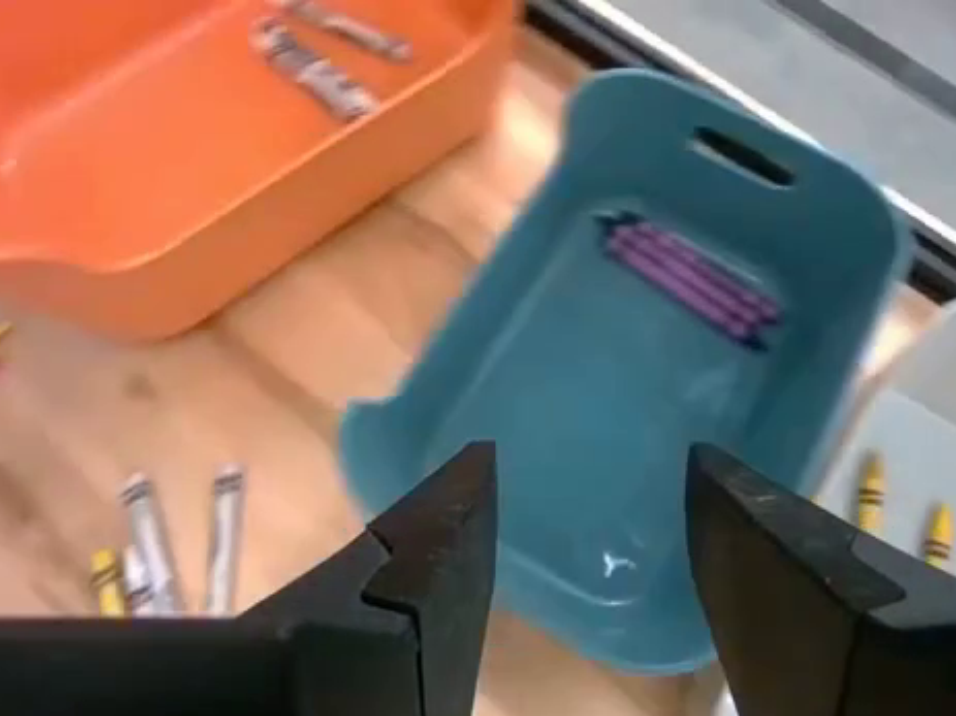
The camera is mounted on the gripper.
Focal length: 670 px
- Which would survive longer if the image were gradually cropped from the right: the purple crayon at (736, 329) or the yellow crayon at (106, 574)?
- the yellow crayon
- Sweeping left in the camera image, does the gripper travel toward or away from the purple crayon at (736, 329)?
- away from
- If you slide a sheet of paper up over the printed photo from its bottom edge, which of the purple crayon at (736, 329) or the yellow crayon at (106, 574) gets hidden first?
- the yellow crayon
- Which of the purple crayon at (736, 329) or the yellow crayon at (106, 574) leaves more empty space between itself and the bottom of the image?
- the purple crayon
